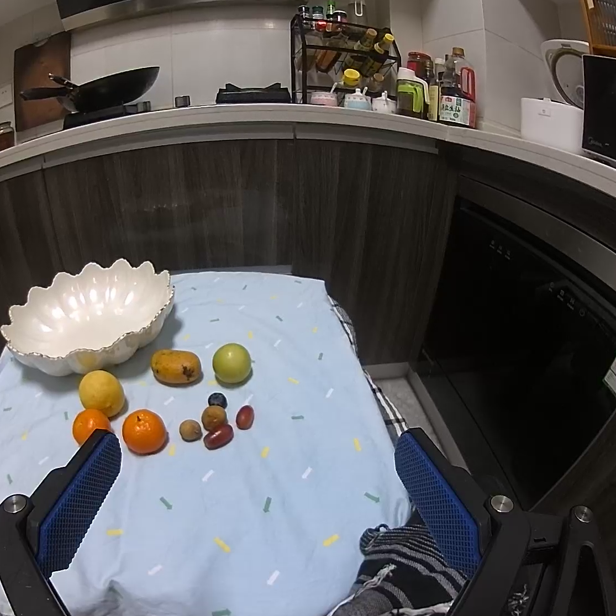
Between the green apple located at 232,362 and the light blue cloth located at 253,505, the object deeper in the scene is the green apple.
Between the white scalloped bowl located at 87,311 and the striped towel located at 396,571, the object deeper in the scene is the white scalloped bowl.
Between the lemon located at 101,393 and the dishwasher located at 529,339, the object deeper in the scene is the dishwasher.
